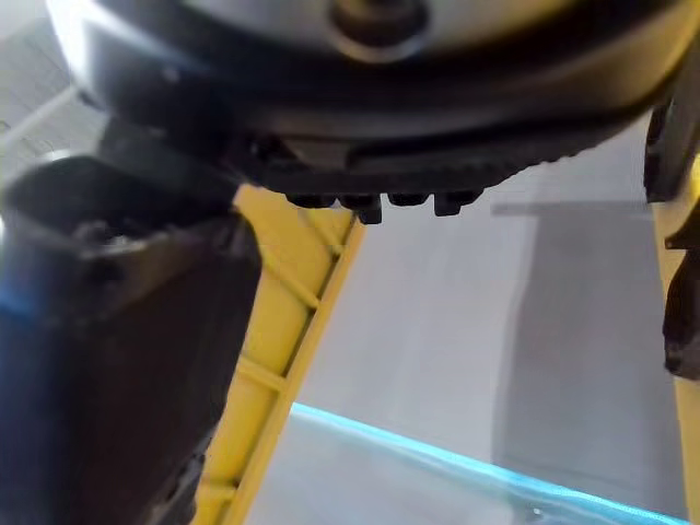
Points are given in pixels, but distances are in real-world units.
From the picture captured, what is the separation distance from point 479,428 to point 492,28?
92.4 cm

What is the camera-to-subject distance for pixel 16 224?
0.040 m

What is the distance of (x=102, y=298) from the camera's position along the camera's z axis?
0.045m

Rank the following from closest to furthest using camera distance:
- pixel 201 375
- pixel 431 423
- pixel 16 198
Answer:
1. pixel 16 198
2. pixel 201 375
3. pixel 431 423

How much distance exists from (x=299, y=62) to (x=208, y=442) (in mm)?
81

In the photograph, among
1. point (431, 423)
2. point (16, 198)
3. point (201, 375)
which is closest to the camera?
point (16, 198)

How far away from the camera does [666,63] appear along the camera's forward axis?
47mm

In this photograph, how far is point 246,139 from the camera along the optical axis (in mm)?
55

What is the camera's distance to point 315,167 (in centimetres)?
6.2

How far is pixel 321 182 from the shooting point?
66 millimetres

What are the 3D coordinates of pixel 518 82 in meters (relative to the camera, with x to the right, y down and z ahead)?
(0.024, -0.028, 0.048)

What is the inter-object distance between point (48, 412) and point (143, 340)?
1.4 centimetres

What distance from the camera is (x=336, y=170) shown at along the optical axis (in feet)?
0.206

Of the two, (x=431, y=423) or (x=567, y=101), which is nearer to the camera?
(x=567, y=101)

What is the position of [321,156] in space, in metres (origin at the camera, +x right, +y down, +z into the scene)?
(-0.007, -0.021, 0.060)

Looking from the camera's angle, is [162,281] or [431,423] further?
[431,423]

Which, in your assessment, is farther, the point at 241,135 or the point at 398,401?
the point at 398,401

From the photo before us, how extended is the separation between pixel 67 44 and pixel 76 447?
0.059 meters

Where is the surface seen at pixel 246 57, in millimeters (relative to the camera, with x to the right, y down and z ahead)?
(-16, -31, 46)

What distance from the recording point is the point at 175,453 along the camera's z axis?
6.5 centimetres

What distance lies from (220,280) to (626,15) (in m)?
0.075

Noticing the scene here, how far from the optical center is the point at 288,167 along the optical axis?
0.061 meters
